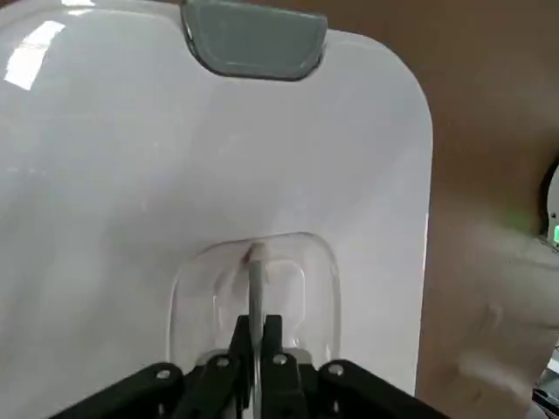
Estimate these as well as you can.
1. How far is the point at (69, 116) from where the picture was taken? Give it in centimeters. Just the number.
13.0
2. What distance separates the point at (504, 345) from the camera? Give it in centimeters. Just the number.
57.6
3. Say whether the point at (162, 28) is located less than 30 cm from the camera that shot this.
yep
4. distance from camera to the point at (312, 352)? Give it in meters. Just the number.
0.191
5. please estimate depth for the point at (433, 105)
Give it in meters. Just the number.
0.396
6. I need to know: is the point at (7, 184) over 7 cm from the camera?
yep
